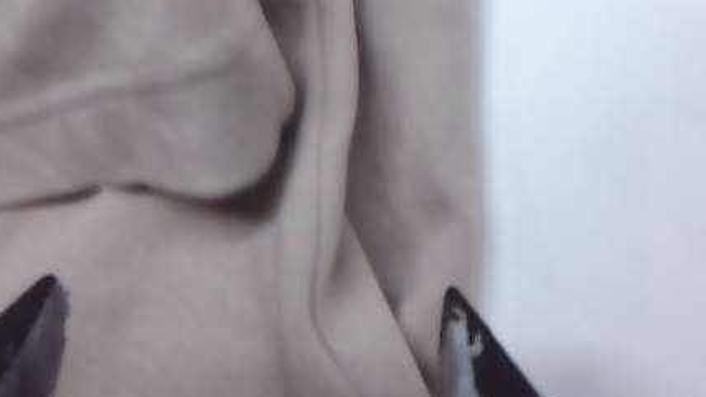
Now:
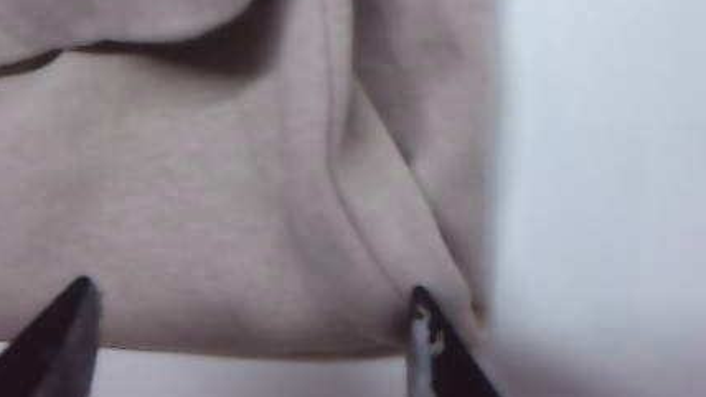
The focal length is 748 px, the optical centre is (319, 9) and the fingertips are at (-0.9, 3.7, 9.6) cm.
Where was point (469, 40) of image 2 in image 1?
[459, 200]
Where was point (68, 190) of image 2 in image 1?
[99, 313]
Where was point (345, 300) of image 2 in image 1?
out of view
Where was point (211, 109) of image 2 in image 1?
[228, 248]
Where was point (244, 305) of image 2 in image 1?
out of view
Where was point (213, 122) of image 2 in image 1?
[228, 260]
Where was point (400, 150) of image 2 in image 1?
[386, 297]
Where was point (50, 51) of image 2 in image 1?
[92, 187]
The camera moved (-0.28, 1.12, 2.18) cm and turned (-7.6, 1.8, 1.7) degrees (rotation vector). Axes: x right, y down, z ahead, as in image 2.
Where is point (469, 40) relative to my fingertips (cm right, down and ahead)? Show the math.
Same point in image 1: (459, 200)
Lens distortion: small
Corrected for the turn = (459, 200) rotated by (7.6, -1.8, -1.7) degrees = (436, 93)
Disparity in y = 93 - 40 = 53 px
Pixels from centre = 93 - 9 = 84 px
Depth = (focal length · move down - pixels from centre · move ahead) / disparity = (748 · 1.12 - 84 · 2.18) / 53 = (837.76 - 183.12) / 53 = 654.64 / 53 = 12.4 cm
Right of the camera = (x - centre x) · depth / focal length = (469 - 319) · 12.4 / 748 = 2.5 cm
Down from the camera = (y - centre y) · depth / focal length = (40 - 9) · 12.4 / 748 = 0.5 cm
From the fingertips = (right, down, depth) - fingertips = (2.5, 0.5, 12.4) - (-0.9, 3.7, 9.6) = (3.4, -3.2, 2.8) cm
Would the fingertips close on that exact spot? no
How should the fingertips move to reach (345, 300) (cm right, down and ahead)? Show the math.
Same point in image 1: out of view, so can't triangulate
Estimated depth ≈ 10.9 cm
Right of the camera = (x - centre x) · depth / focal length = (345 - 319) · 10.9 / 748 = 0.4 cm
Down from the camera = (y - centre y) · depth / focal length = (300 - 9) · 10.9 / 748 = 4.2 cm
From the fingertips = (right, down, depth) - fingertips = (0.4, 4.2, 10.9) - (-0.9, 3.7, 9.6) = (1.3, 0.5, 1.3) cm
Would the fingertips close on that exact spot? maybe
